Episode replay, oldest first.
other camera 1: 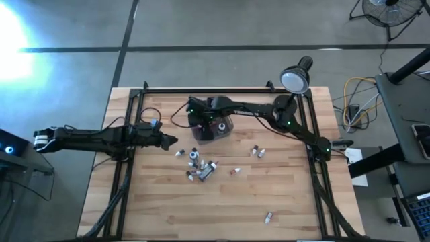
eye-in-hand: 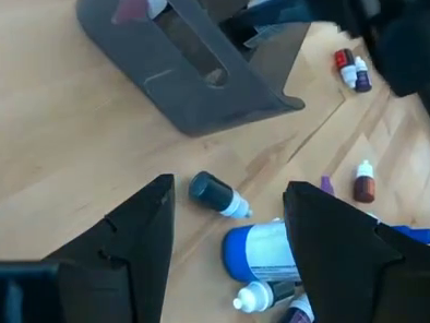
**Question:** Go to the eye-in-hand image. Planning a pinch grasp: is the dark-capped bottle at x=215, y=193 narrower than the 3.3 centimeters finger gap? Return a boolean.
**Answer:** true

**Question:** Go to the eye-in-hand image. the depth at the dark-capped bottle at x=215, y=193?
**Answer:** Roughly 22.3 centimeters from the viewpoint.

